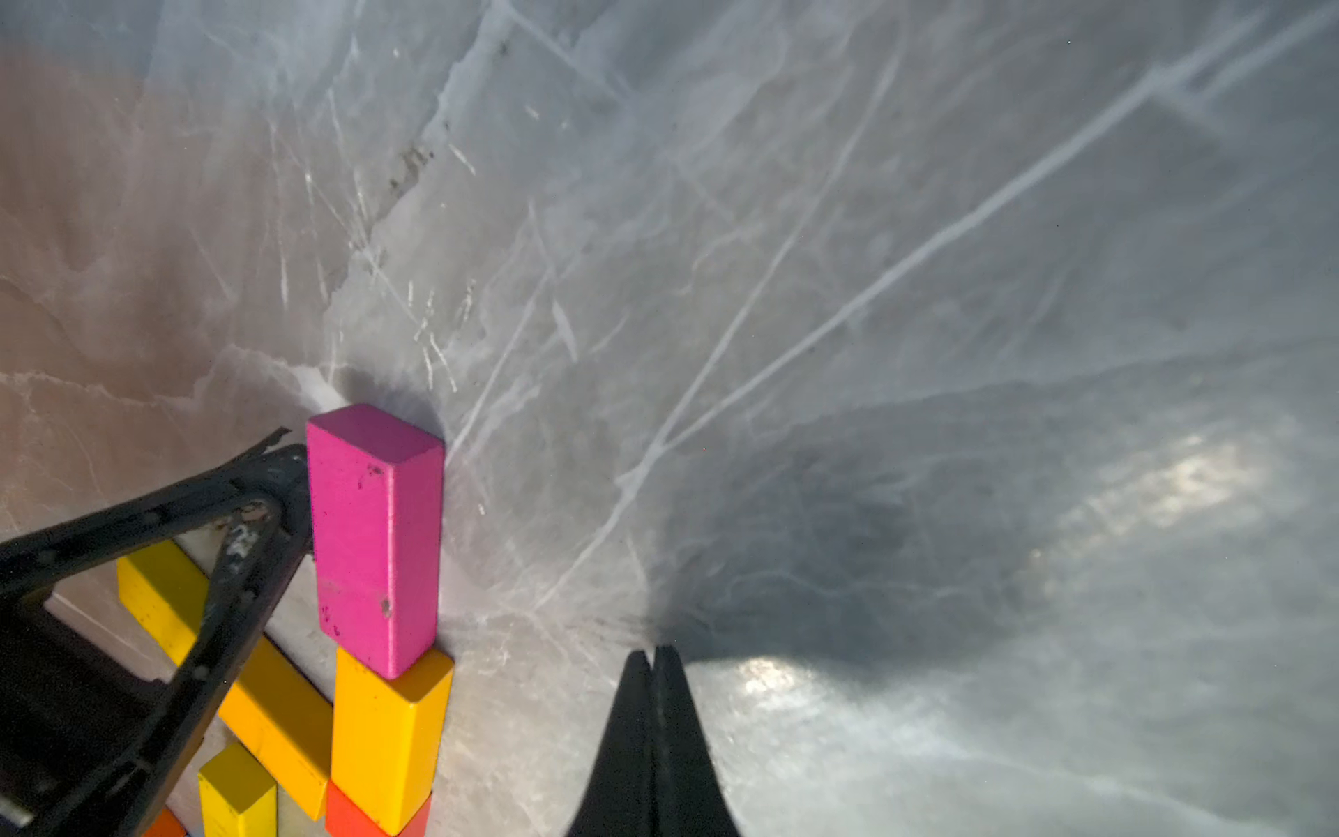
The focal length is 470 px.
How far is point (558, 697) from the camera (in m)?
0.120
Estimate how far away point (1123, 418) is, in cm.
6.1
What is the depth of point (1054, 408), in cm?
6.4
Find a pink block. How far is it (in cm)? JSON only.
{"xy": [374, 460], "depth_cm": 10.4}
